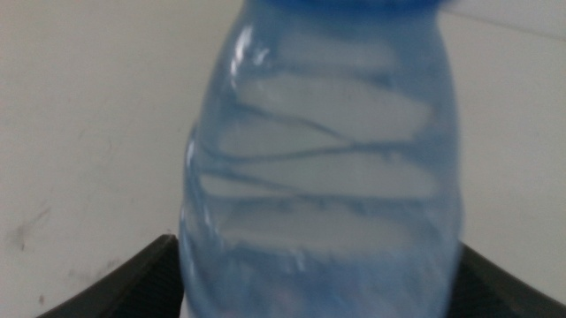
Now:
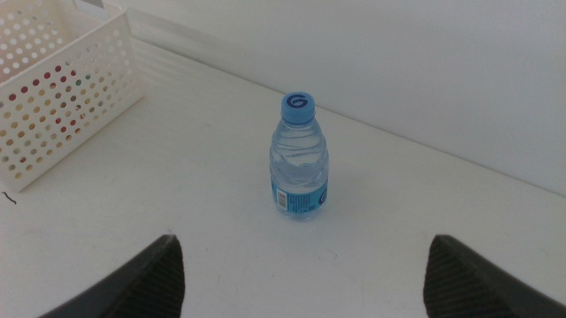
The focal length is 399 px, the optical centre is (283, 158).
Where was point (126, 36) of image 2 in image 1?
out of view
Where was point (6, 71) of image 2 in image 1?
out of view
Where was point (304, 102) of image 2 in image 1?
out of view
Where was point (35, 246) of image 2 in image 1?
out of view
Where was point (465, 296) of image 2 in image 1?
on the gripper
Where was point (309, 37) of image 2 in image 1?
out of view
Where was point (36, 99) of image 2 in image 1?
out of view
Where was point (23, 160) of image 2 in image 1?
out of view
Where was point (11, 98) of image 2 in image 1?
out of view
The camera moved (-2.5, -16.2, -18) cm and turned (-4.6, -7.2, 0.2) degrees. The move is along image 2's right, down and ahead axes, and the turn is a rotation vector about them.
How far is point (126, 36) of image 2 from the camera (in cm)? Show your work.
In image 1: out of view, so can't triangulate
Estimated depth ≈ 55.3 cm
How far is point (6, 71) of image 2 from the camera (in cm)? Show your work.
In image 1: out of view, so can't triangulate
Estimated depth ≈ 59.2 cm
